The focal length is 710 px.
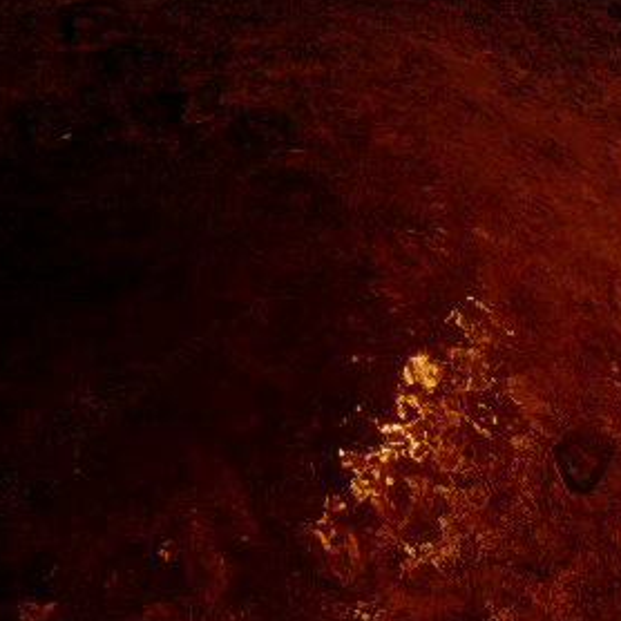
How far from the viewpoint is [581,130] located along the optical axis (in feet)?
7.39

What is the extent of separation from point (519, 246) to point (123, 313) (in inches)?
35.1

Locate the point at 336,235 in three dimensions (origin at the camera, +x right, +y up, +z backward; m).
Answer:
(0.06, 0.16, -1.54)

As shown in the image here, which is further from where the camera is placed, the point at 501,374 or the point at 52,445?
the point at 501,374

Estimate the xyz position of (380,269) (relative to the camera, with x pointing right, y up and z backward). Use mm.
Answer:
(156, 90, -1523)

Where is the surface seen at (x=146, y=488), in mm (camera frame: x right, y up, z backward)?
(-237, -268, -1199)

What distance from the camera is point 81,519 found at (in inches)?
46.5

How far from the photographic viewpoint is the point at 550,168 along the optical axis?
6.58 feet

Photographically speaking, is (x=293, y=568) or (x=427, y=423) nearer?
(x=293, y=568)

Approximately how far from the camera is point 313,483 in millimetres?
1251

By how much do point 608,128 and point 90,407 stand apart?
1916mm

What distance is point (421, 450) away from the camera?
52.7 inches

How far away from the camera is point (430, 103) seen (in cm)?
199

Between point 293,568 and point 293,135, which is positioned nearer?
point 293,568

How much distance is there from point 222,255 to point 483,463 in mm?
650

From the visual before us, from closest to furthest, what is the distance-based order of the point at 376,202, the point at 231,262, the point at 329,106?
the point at 231,262 → the point at 376,202 → the point at 329,106

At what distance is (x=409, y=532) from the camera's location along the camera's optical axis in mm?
1245

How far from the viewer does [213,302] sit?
1.44 metres

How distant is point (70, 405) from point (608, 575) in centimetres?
98

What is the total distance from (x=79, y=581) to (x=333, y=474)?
40cm

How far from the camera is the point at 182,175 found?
1.60 metres

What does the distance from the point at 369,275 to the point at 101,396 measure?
0.54m

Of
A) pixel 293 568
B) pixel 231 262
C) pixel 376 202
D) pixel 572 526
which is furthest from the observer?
pixel 376 202
